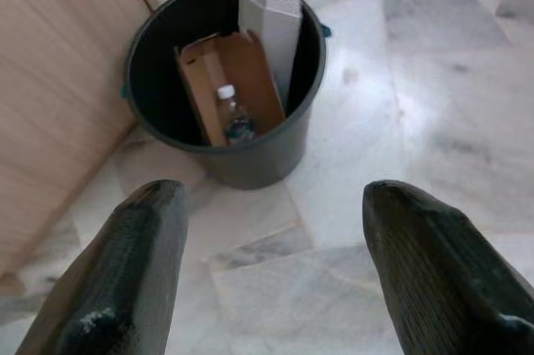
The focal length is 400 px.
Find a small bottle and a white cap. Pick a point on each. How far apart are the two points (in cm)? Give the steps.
Small bottle: at (237, 124), depth ≈ 74.5 cm
White cap: at (226, 92), depth ≈ 71.9 cm
Offset across the image ≈ 5.9 cm
Depth offset = 74.5 − 71.9 = 2.6 cm
Total distance = √(offset across the image² + depth offset²) = √(5.9² + 2.6²) = 6.4 cm
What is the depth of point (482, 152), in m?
0.735
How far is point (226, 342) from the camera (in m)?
0.687
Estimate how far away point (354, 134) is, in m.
0.786
